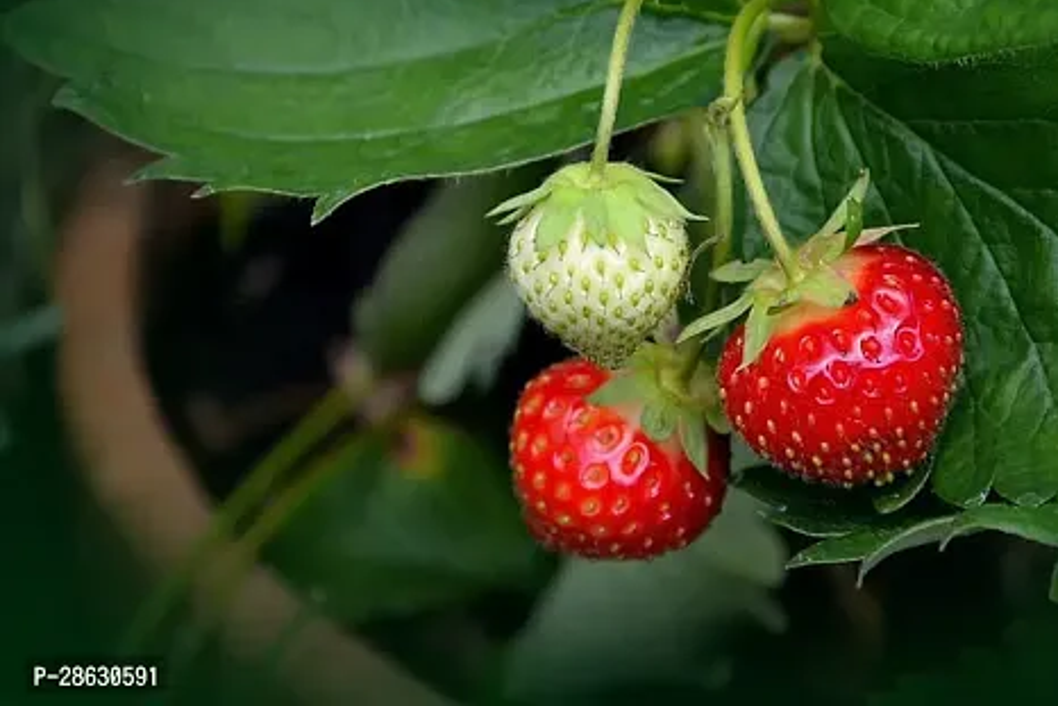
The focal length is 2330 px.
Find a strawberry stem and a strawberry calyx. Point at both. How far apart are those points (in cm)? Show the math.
Strawberry stem: pixel (739, 116), depth ≈ 27.4 cm
Strawberry calyx: pixel (800, 282), depth ≈ 27.4 cm
Gap across the image ≈ 2.1 cm
Depth gap = 27.4 - 27.4 = 0.0 cm
Total distance = √(gap across the image² + depth gap²) = √(2.1² + 0.0²) = 2.1 cm
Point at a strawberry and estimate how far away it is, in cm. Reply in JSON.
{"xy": [841, 355], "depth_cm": 27.2}
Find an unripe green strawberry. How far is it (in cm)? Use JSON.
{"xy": [598, 257], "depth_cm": 26.7}
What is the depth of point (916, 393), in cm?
27.1
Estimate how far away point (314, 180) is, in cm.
29.1
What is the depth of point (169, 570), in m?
0.381
